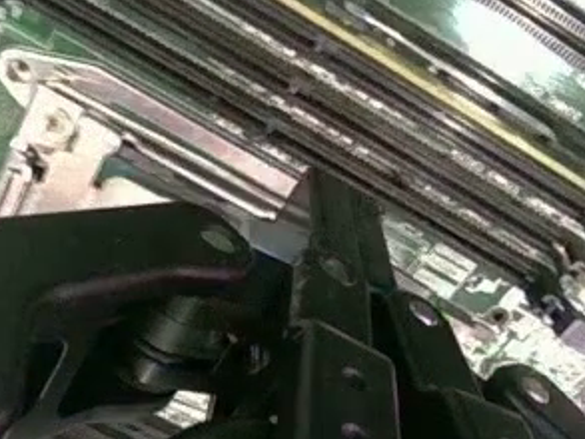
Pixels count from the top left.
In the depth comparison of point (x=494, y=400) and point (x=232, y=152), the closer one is point (x=494, y=400).
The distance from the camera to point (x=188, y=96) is 6.9 inches.
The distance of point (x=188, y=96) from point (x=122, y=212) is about 2.7 inches.
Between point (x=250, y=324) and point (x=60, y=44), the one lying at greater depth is point (x=60, y=44).
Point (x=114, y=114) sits 6.9 inches from the camera.
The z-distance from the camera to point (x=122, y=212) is 4.3 inches.
